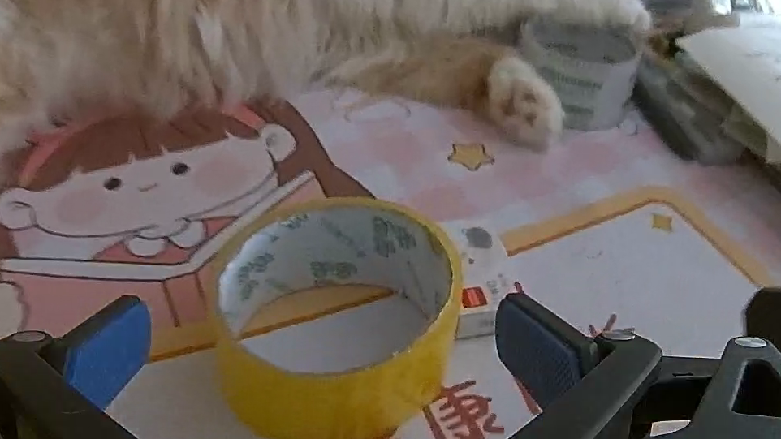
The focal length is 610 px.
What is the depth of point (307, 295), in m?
0.241
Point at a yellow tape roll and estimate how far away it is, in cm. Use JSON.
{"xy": [324, 242], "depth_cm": 23.2}
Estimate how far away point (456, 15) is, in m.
0.365
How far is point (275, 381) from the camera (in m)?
0.167
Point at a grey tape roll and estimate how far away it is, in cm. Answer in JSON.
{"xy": [590, 66], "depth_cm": 32.2}
